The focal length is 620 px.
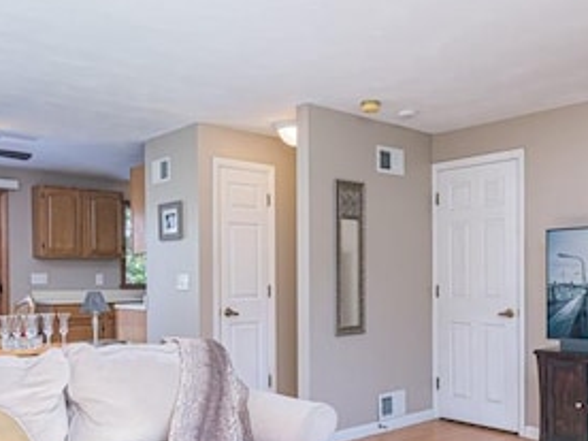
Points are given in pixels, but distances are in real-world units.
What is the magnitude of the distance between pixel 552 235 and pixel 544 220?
1.40ft

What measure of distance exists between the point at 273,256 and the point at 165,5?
255 centimetres

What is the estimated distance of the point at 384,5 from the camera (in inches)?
107

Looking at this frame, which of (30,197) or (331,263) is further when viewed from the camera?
(30,197)

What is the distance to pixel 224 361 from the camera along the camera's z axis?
8.93 feet

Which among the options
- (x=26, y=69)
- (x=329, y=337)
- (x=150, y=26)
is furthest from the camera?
(x=329, y=337)

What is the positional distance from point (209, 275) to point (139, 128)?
1.32 meters

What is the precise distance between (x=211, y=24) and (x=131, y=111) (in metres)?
1.71

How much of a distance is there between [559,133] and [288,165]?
212cm

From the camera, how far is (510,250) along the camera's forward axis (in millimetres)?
4455

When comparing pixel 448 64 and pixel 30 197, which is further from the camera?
pixel 30 197

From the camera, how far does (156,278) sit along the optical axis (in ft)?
16.8

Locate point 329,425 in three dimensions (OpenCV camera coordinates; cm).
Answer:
(15, 86, 251)

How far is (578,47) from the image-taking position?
10.4 feet

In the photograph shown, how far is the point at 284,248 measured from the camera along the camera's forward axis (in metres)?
5.05

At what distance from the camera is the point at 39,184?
6927 millimetres

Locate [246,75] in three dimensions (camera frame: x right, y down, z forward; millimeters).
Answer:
(-263, -817, 3658)

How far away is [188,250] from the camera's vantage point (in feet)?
15.4

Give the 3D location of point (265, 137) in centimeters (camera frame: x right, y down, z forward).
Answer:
(-22, -65, 510)

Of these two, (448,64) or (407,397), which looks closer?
(448,64)

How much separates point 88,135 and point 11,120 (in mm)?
613

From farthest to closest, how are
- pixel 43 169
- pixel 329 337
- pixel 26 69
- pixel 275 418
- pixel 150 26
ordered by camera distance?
pixel 43 169
pixel 329 337
pixel 26 69
pixel 150 26
pixel 275 418

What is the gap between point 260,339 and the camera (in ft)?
15.9
